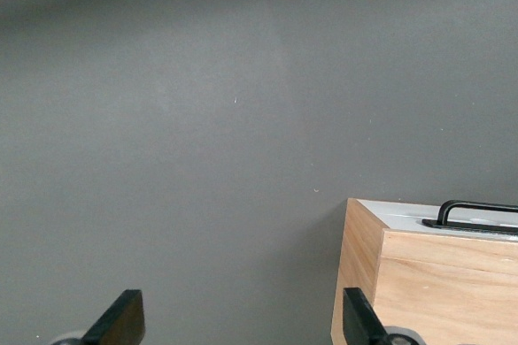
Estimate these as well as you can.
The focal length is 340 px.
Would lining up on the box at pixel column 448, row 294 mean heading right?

Yes

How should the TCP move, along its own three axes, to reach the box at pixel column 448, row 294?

21.9 cm to the right; 8.6 cm down; 21.9 cm forward

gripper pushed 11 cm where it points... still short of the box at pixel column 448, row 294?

Yes

